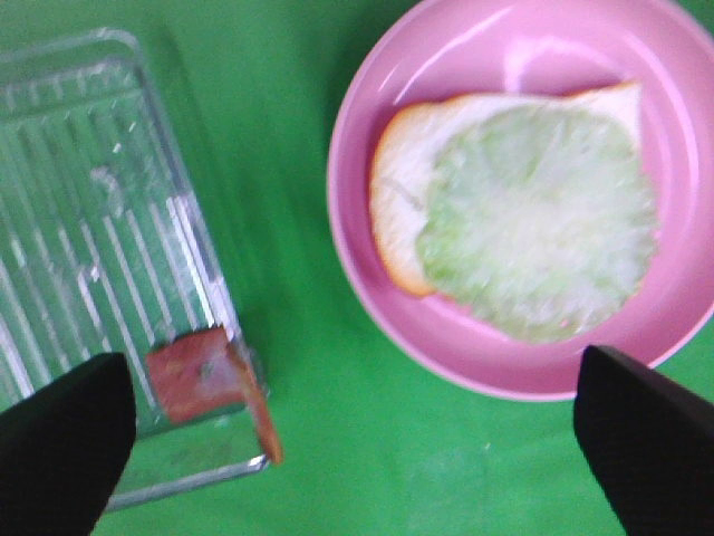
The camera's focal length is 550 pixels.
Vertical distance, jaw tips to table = 0.157 m.
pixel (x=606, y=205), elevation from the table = 0.025 m.
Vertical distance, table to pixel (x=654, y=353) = 0.029 m.
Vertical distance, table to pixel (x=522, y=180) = 0.023 m.
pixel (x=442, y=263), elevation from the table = 0.024 m.
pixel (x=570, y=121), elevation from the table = 0.023 m.
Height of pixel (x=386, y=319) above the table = 0.040 m.
